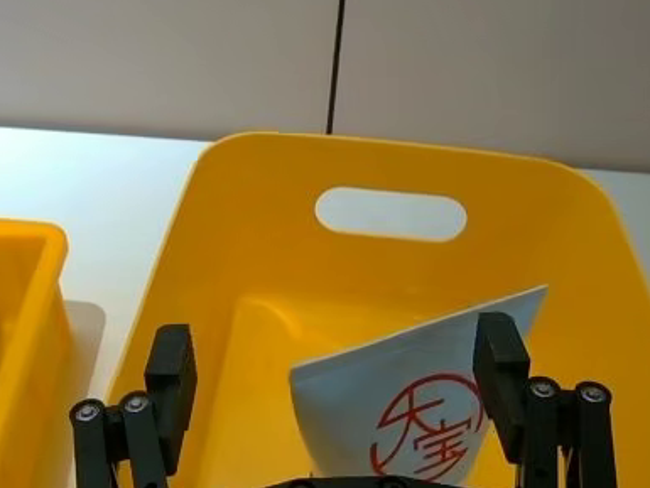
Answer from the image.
[request] Measure the spot at (352, 208) to the spot at (174, 257), straight line. Answer in inches. Return JSON.
[reply] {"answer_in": 8.3}
[request] Where in the image can you see a tall yellow bin? Return JSON.
[reply] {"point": [257, 198]}
